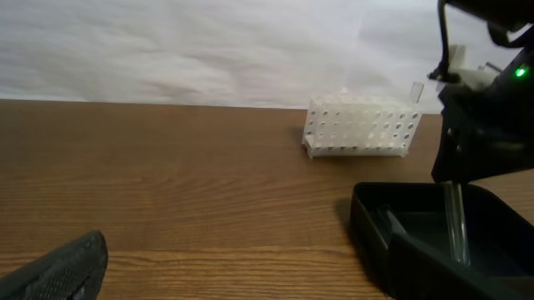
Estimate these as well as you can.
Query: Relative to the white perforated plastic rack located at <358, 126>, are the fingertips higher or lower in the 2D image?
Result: lower
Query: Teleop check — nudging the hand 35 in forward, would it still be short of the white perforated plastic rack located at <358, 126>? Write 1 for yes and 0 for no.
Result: 0
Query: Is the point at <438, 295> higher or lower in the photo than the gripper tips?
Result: lower
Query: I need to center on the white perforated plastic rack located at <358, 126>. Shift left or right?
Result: right
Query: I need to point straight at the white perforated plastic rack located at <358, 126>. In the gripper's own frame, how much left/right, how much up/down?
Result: 6.8 in right, 4.2 in down
